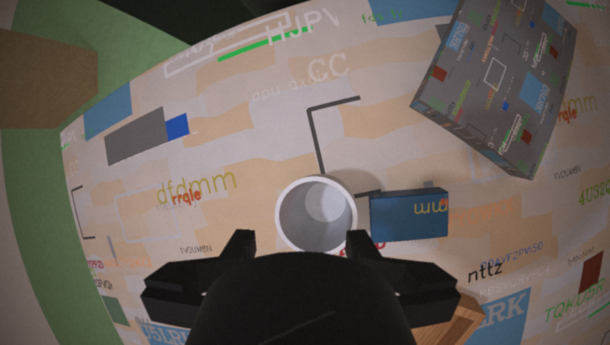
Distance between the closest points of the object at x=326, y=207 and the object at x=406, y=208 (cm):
1.0 centimeters
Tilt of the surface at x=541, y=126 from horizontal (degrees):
0°
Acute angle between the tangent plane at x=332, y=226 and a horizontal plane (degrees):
73°
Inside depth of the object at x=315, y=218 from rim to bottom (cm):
5.0 centimeters
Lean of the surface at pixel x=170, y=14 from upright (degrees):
0°
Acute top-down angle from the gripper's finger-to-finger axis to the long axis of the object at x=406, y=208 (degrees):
6°
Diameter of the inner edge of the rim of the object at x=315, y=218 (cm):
4.9 centimeters
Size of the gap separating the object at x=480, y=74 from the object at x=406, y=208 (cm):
4.3 centimeters
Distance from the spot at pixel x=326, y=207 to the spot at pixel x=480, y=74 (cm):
16.1 centimeters
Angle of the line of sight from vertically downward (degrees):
13°
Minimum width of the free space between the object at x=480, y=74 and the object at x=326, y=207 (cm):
7.8 centimeters
